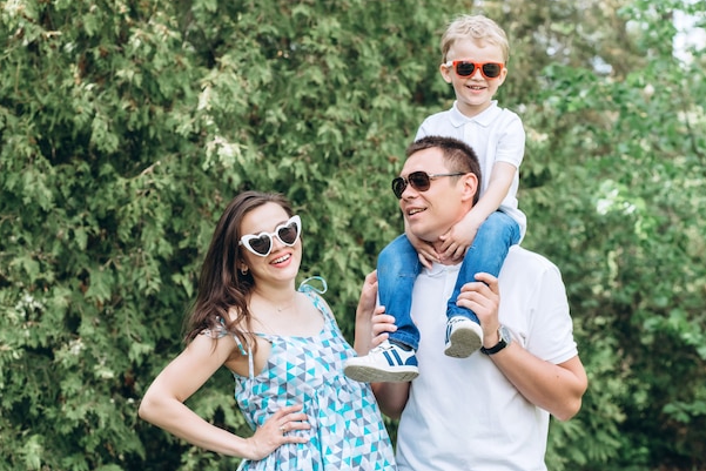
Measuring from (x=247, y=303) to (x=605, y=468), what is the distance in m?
6.06

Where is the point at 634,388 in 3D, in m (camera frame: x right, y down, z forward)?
(2.47, 1.34, 8.38)

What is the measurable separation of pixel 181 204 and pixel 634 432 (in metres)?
5.13

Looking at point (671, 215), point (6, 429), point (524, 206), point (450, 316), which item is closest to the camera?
point (450, 316)

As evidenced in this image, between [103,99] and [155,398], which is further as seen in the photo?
[103,99]

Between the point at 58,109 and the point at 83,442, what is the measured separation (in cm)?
178

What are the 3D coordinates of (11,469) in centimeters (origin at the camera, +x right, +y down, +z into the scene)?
(-177, 121, 496)

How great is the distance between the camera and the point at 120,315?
5198 millimetres

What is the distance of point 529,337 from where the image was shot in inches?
102

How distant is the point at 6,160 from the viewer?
4.93m

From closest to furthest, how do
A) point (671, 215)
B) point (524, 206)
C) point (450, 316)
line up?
1. point (450, 316)
2. point (524, 206)
3. point (671, 215)

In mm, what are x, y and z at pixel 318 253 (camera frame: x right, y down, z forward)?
(-198, 102, 5564)

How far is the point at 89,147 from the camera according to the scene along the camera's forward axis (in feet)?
17.0

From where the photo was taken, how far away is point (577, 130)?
7.03m

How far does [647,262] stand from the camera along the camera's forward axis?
759 centimetres

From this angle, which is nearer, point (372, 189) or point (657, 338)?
point (372, 189)

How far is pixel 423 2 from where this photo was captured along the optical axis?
236 inches

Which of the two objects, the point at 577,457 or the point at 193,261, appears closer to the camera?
the point at 193,261

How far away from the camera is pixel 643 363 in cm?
823

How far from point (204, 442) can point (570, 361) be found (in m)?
1.10

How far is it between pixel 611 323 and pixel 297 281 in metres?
3.77

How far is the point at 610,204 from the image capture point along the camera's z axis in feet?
20.2

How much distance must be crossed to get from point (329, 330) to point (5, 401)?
2685mm
